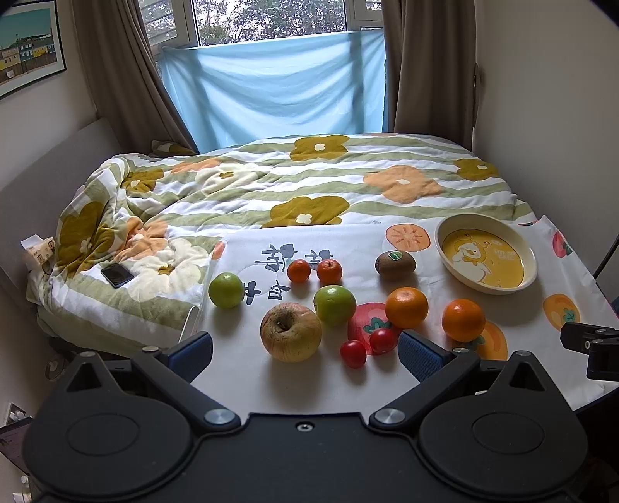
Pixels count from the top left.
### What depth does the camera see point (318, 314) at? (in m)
~0.367 m

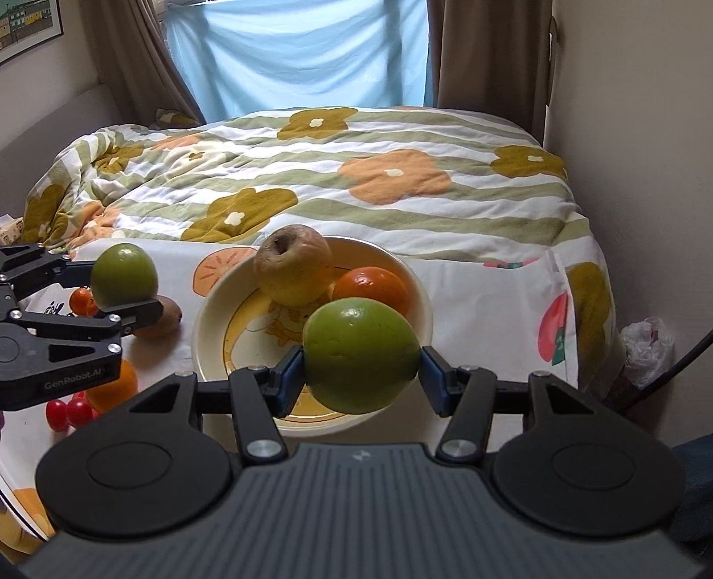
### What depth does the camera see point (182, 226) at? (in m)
~0.788 m

